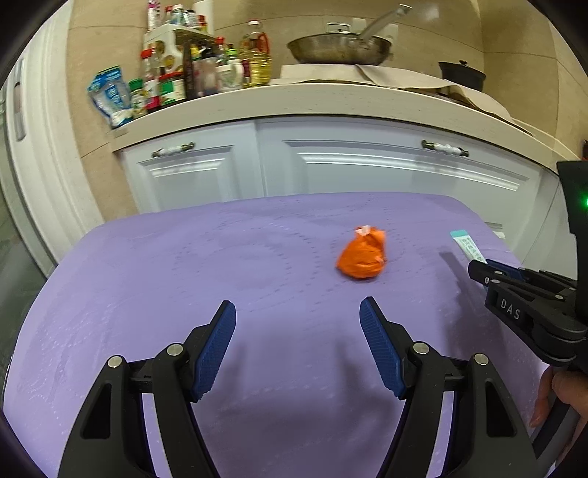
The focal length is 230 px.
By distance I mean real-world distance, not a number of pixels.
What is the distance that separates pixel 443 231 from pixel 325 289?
18.9cm

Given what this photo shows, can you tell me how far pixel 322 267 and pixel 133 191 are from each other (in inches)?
23.65

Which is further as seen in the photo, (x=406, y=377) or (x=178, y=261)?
(x=178, y=261)

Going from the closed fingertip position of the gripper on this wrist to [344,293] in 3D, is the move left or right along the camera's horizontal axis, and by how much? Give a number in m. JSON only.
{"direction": "right", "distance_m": 0.042}

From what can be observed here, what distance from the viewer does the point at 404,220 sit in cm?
28.1

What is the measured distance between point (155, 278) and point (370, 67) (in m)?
0.611

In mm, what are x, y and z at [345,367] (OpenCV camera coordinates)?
(34, 87, 144)

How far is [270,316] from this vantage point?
183 mm

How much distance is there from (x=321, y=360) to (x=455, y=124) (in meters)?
0.472

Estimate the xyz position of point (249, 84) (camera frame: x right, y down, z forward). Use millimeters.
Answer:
(-152, -513, 564)

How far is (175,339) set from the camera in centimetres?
16.3

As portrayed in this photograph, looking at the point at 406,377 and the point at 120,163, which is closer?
the point at 406,377

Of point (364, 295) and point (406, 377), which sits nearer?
point (406, 377)

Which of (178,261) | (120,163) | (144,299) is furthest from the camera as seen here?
(120,163)

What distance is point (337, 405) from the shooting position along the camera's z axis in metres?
0.123

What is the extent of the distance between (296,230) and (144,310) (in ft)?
0.651

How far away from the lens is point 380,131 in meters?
0.374

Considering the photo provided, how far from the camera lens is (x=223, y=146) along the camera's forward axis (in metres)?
0.422

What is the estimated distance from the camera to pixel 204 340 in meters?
0.081

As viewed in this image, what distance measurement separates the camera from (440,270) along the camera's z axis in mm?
207

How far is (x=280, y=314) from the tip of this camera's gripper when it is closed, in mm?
60

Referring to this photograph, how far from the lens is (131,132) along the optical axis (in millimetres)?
386

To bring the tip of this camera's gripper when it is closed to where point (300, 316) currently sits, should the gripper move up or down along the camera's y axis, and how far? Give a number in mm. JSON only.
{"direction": "down", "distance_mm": 23}

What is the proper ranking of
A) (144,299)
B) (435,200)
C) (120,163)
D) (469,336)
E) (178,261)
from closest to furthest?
(469,336)
(144,299)
(178,261)
(435,200)
(120,163)

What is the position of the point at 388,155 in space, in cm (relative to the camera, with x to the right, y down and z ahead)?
(18.8, -18.8, 41.1)

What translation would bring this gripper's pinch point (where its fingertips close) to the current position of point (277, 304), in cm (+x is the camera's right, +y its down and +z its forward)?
(-1.7, 1.5, 6.2)

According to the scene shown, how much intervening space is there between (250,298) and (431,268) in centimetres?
18.8
